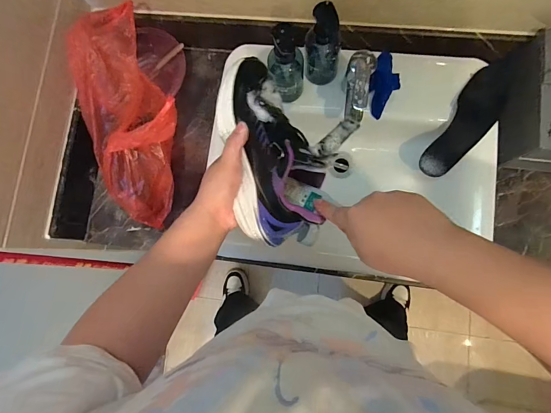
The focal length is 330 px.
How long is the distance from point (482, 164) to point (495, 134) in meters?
0.058

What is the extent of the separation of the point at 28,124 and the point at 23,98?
0.146ft

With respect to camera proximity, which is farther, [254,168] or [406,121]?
[406,121]

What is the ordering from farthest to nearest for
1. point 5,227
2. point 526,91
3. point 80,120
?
point 80,120
point 526,91
point 5,227

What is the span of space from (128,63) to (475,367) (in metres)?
1.522

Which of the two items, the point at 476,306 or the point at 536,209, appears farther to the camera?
the point at 536,209

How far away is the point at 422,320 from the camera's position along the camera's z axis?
1423 millimetres

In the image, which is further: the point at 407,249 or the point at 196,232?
the point at 196,232

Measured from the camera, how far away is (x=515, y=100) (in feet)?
2.210

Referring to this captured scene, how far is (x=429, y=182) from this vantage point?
68.3 centimetres

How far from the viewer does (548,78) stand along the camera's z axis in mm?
578

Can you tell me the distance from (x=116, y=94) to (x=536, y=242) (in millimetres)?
918

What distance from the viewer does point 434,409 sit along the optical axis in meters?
0.204

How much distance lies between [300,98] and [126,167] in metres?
0.360

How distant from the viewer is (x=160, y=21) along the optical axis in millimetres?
714

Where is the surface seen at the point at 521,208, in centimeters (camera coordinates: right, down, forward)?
(52.0, 0.4, 69.5)

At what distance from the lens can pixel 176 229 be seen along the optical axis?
388 millimetres

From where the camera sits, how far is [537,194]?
27.34 inches

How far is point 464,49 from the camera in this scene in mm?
667

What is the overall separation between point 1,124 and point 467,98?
819 mm

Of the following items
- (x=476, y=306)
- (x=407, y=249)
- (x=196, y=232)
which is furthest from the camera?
(x=196, y=232)

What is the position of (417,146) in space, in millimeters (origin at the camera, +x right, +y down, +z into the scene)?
(290, -122, 672)

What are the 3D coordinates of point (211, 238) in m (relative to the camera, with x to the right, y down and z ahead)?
(-0.079, 0.039, 0.404)
